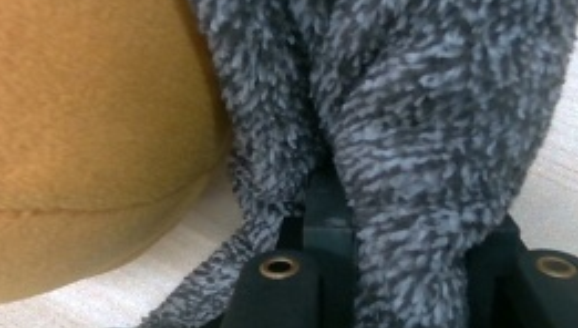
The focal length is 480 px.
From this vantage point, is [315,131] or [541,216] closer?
[315,131]

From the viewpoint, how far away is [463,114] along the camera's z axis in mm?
65

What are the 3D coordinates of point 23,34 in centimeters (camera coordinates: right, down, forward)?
(-3.5, -1.7, 6.8)

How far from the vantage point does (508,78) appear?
0.206 feet

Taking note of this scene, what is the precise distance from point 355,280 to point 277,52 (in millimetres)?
37

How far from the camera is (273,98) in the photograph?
3.00 inches

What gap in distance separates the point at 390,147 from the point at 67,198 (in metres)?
0.050

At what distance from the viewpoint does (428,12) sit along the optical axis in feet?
0.200

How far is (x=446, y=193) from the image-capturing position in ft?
0.223

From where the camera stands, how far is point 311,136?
8.1cm

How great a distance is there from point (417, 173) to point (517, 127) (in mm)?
16

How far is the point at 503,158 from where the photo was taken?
6.8 centimetres

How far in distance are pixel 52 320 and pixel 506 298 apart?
11.0cm

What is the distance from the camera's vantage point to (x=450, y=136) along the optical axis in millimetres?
66

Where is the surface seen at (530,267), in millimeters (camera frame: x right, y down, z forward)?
(36, 15, 68)

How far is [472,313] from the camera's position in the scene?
2.90 inches

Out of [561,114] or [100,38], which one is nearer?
[100,38]

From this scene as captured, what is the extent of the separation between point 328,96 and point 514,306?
0.132 feet

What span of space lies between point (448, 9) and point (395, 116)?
0.052 ft

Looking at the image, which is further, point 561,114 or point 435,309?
point 561,114

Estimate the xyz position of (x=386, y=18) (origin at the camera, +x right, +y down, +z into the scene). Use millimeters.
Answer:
(13, -19, 63)
